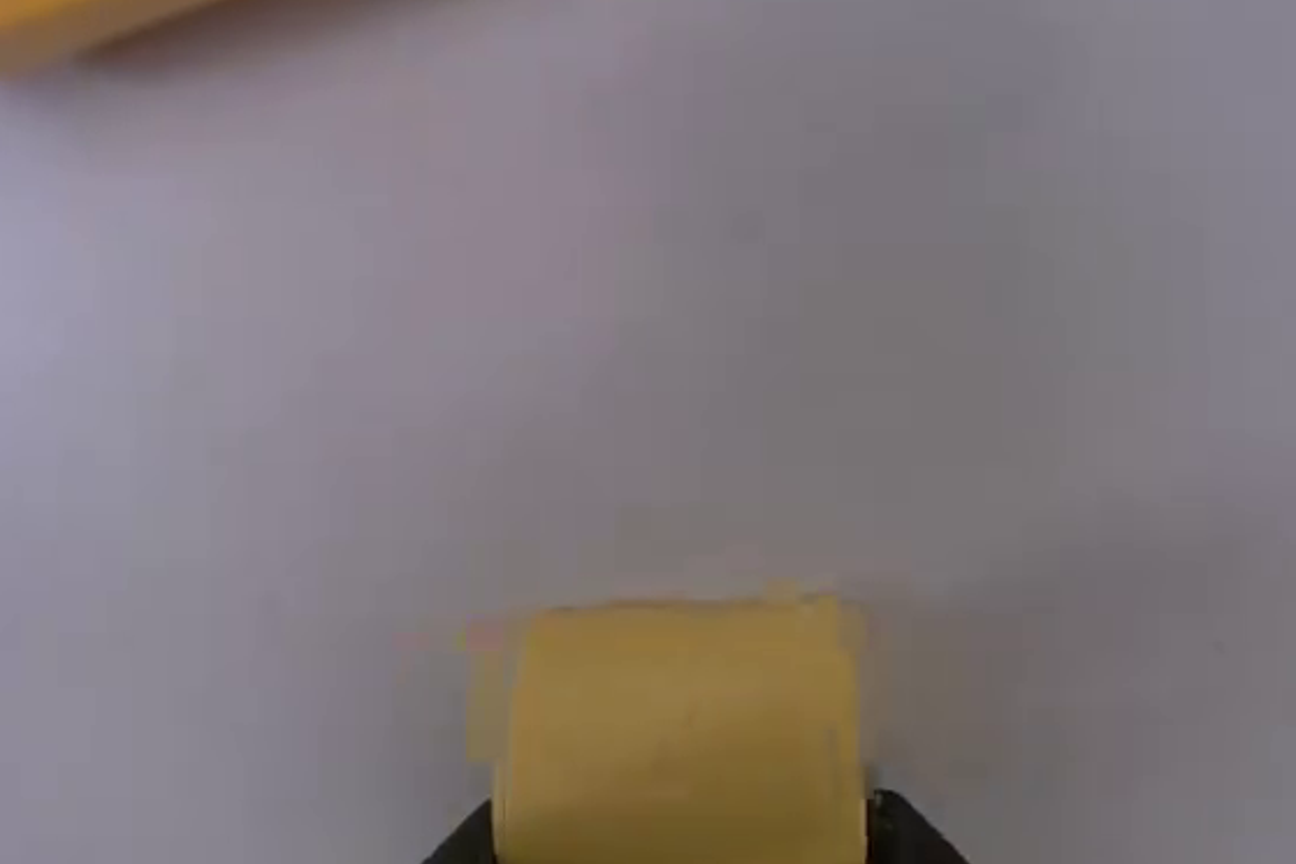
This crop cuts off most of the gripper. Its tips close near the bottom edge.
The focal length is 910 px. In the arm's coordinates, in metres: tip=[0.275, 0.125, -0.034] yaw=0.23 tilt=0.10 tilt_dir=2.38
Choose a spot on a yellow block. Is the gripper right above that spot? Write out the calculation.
Yellow block: at (685, 747)
Where the gripper would land: (697, 846)
Gap right in the picture ≈ 0.000 m
Gap up in the picture ≈ 0.022 m
Picture right, in the arm's axes = (cos(yaw), sin(yaw)) = (cos(0.23), sin(0.23)) = (0.974, 0.228)
Picture up, in the arm's axes = (-sin(yaw), cos(yaw)) = (-0.228, 0.974)
Move = gap right × picture right + gap up × picture up = 0.000 × (0.974, 0.228) + 0.022 × (-0.228, 0.974) = (-0.005, 0.021) m
New position = tip + move = (0.275, 0.125) + (-0.005, 0.021) = (0.270, 0.146) m
Length of the move = √((-0.005)² + 0.021²) = 0.022 m
Lined up (within 0.02 m)? 0.022 ≥ 0.02, so no
